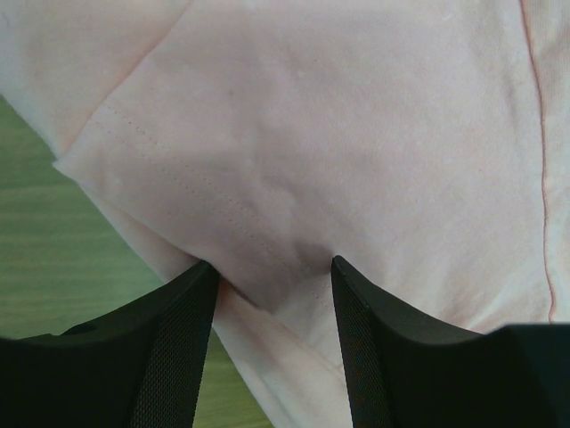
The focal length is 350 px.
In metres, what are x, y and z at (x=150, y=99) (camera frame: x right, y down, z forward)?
(-0.048, -0.042, 0.121)

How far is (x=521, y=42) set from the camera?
0.14 metres

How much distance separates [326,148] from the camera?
136 millimetres

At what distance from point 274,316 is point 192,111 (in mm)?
93

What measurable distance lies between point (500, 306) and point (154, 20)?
0.20 m

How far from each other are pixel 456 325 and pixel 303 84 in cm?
13.7

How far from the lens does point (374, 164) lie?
14.2 centimetres

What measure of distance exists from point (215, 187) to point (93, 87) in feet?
0.17

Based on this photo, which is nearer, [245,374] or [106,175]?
[106,175]

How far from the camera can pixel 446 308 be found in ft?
0.56

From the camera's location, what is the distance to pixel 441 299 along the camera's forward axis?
0.17 m

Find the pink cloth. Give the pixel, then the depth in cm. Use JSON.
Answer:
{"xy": [356, 134], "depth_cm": 13.7}

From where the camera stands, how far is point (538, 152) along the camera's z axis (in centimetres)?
15.6

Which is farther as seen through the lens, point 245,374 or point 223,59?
point 245,374

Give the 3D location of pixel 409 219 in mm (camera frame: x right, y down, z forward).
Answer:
(53, 1, 153)

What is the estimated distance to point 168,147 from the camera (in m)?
0.12

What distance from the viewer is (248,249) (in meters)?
0.14

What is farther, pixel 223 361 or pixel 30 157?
pixel 223 361
